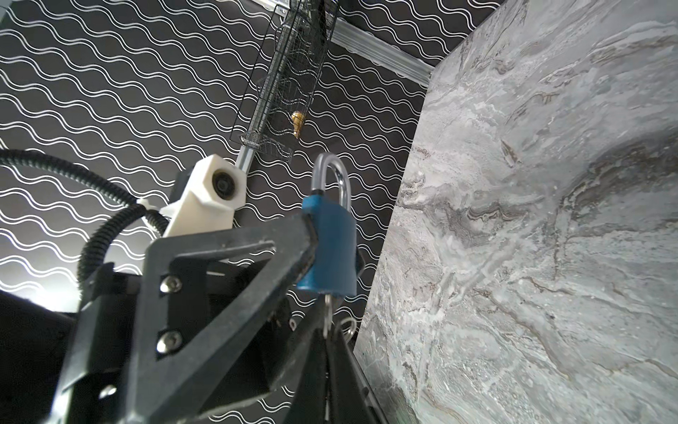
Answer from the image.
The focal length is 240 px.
(1) From the camera, how far is the surface at [64, 289], in inches? Roughly is fine. Just the number.
Solution: 20
(2) Which one is farther, camera-wise: the padlock near [332, 249] or the surface at [263, 212]?
Solution: surface at [263, 212]
(3) Estimate the true distance between the surface at [171, 360] and the surface at [115, 358]. Use inches. Roughly is fine. Just the number.
Solution: 1
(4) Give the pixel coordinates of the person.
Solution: can't see any person
